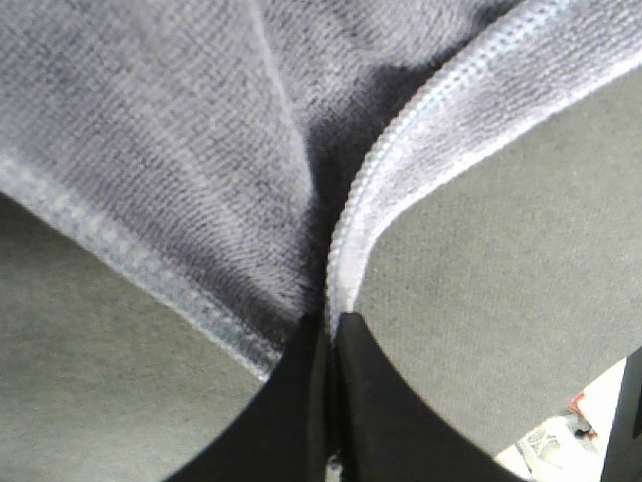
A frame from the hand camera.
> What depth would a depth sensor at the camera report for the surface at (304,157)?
About 11.1 centimetres
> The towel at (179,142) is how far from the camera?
About 10.5 centimetres
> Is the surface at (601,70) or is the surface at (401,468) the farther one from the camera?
The surface at (601,70)
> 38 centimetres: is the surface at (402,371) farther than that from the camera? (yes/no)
No
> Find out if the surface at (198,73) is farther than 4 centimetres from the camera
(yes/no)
Yes
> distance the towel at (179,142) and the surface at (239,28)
About 2.6 centimetres
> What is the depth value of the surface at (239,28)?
About 9.3 centimetres
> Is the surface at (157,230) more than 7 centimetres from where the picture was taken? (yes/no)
Yes
